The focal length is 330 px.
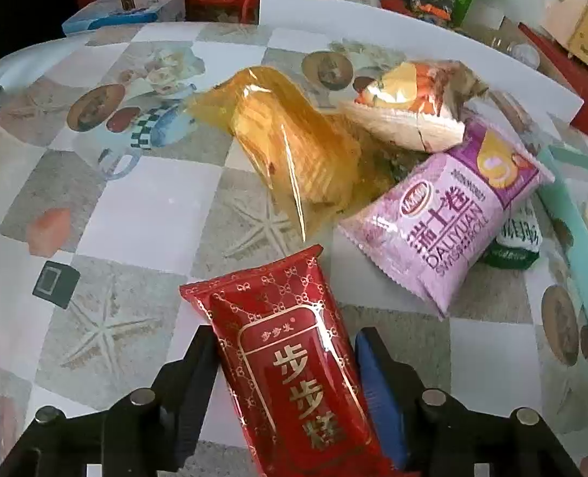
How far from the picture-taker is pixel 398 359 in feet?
0.44

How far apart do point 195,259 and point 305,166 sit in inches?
2.52

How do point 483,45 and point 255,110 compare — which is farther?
point 483,45

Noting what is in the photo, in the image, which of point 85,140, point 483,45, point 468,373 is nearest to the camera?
point 468,373

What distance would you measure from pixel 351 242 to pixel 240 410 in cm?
9.4

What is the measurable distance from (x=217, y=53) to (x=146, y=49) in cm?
6.5

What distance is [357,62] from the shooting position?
24.4 centimetres

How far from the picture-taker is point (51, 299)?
12.4cm

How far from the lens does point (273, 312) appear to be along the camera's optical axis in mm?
118

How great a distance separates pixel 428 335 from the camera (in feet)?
0.46

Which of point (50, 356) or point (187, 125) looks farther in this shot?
point (187, 125)

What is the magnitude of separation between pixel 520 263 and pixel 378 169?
10.3 centimetres

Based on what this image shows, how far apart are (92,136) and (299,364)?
0.18 m

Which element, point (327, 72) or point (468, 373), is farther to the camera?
point (327, 72)

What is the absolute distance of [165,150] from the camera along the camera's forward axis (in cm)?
17.7

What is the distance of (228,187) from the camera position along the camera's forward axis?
16.9cm

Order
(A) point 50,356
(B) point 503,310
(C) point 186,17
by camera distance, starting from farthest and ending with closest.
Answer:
1. (C) point 186,17
2. (B) point 503,310
3. (A) point 50,356

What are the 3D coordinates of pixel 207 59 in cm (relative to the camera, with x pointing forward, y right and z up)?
(22.5, -6.6, 14.0)

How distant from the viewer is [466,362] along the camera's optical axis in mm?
135

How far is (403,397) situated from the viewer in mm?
77

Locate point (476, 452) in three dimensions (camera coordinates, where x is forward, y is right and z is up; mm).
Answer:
(60, 45, -52)

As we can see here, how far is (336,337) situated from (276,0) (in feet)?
1.04

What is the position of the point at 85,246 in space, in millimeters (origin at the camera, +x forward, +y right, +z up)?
(141, -102, -3)
